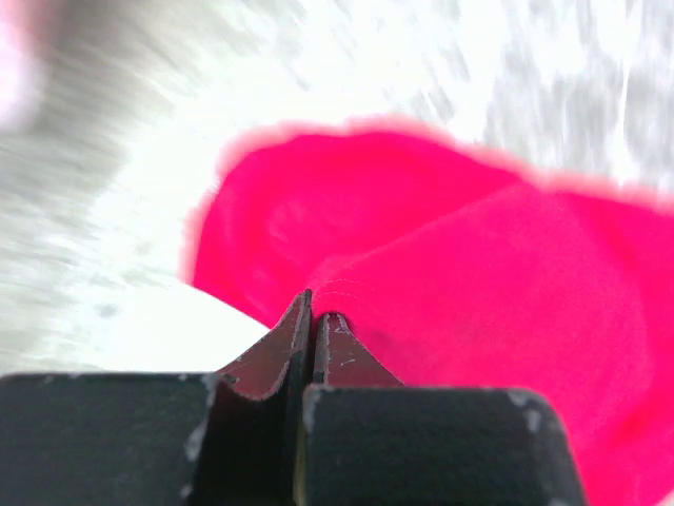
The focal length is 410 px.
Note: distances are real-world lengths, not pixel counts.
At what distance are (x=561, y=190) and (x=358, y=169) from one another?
151mm

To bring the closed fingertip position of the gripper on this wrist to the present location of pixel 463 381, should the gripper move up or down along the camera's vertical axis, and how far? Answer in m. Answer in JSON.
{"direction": "down", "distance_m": 0.060}

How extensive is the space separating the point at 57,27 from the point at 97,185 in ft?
0.367

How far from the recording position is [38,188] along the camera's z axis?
0.945 ft

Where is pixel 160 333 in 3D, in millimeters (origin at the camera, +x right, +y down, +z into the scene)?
(-126, 56, 296)

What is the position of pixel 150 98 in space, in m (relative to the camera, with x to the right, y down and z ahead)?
(-0.131, -0.111, 0.290)

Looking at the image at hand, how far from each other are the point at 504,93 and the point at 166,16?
9.81 inches

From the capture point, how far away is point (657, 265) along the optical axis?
0.954 feet

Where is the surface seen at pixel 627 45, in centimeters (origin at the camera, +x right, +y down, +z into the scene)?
(21.8, -15.7, 30.5)

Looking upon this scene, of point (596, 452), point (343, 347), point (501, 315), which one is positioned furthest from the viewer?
point (596, 452)

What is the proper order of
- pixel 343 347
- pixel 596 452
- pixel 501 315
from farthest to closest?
pixel 596 452
pixel 501 315
pixel 343 347

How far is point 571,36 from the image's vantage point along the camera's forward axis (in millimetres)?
302

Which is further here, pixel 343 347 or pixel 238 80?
pixel 238 80

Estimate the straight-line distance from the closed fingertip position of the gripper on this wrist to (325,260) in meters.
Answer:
0.135

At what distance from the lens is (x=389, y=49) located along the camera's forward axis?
0.972ft

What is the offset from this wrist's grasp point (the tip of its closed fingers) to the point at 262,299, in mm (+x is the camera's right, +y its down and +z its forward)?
(-45, 13, 137)

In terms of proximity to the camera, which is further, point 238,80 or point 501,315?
point 238,80

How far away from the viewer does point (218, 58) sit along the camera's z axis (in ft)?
0.954

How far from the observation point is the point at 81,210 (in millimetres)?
290

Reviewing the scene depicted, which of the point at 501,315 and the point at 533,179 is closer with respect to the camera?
the point at 501,315

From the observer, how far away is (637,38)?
0.305 metres

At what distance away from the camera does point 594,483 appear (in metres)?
0.287

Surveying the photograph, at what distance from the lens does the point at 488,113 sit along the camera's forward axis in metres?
0.301

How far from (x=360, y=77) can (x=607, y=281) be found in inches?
8.88

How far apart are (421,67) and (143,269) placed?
0.812 ft

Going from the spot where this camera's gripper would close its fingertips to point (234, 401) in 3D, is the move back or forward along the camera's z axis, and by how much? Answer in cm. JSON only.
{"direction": "back", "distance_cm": 10.8}
